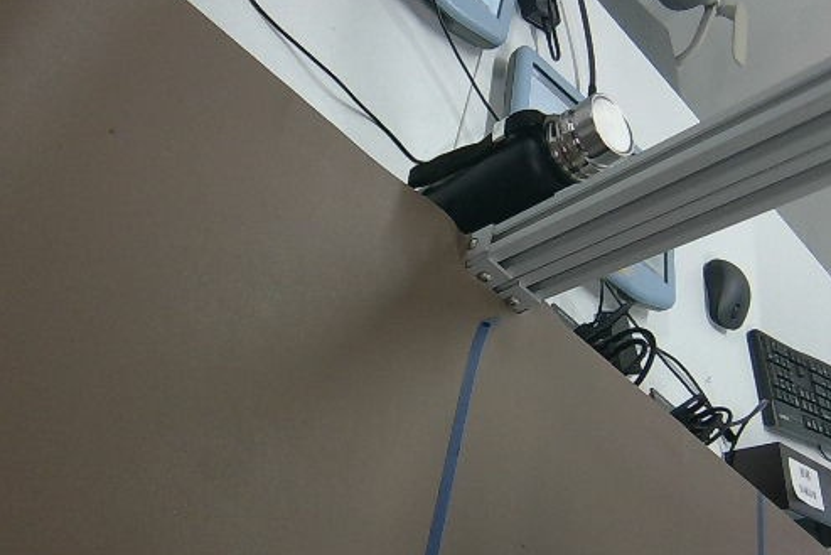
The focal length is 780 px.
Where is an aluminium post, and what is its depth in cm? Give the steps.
Pixel: (678, 183)
Edge pixels: (686, 131), (733, 224)
Apparent span = √((733 − 686)² + (224 − 131)²) = 104 px
Real span ≈ 6.4 cm
Depth = focal length × real span ÷ apparent span = 780 × 6.4 ÷ 104 = 48.0 cm
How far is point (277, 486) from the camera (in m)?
0.415
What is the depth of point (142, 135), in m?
0.429
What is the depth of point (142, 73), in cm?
44.1
